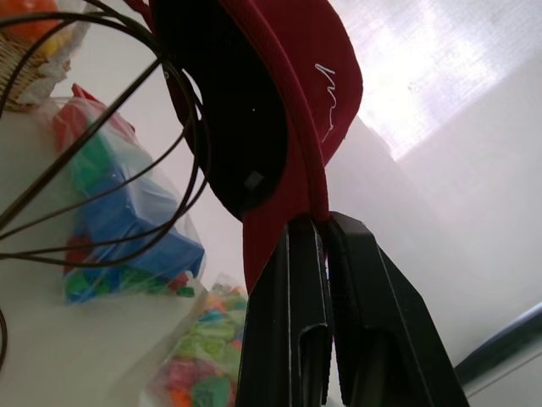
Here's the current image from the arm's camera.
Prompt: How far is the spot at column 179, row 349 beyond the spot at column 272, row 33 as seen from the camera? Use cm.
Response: 32.6 centimetres.

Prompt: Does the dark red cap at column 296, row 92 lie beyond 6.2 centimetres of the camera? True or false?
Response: True.

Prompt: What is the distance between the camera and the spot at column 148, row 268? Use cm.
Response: 42.2 centimetres.

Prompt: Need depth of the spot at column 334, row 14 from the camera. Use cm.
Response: 14.9 centimetres.

